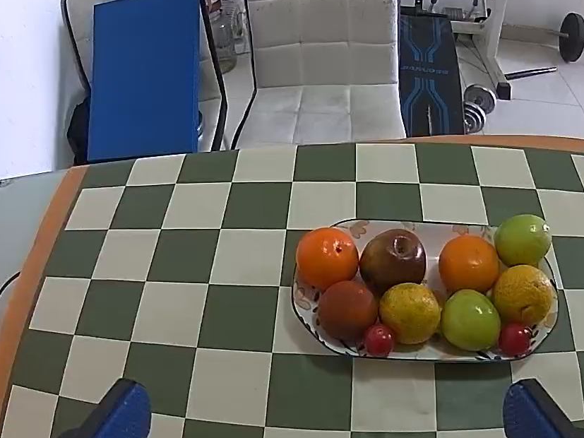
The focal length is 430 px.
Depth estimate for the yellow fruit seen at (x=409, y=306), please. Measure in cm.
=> I'd estimate 37.1 centimeters.
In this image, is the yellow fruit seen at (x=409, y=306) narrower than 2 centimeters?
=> No.
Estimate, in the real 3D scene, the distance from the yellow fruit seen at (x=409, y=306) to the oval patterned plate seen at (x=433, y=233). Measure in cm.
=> 12.3 centimeters or so.
